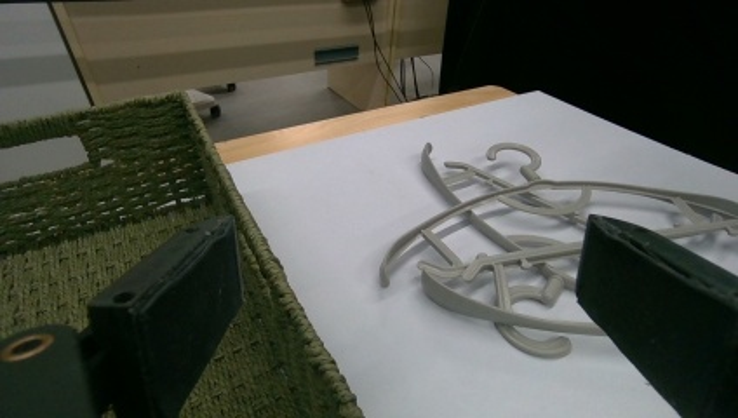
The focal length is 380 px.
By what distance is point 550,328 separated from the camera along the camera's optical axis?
29.0cm

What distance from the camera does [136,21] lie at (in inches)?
45.56

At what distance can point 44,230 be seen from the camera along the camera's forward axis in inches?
12.53

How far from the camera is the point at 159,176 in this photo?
13.80 inches

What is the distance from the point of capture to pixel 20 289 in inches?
11.32

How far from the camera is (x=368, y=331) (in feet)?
0.941

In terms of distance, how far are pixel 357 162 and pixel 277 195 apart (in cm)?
11.5

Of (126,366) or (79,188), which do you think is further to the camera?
(79,188)

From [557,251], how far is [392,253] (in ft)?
0.531

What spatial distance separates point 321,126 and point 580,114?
0.443 meters

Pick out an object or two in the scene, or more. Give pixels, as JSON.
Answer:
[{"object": "hangers", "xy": [512, 253]}]

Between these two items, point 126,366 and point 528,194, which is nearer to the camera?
point 126,366

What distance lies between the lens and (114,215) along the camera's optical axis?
343 millimetres

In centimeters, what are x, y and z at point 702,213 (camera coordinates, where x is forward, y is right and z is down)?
(42.1, 37.4, 0.5)

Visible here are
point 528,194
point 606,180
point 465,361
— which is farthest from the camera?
point 606,180

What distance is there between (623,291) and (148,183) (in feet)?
1.236

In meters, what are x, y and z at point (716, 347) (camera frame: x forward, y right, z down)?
(0.061, 0.056, 0.022)

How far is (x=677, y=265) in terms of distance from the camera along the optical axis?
68 mm
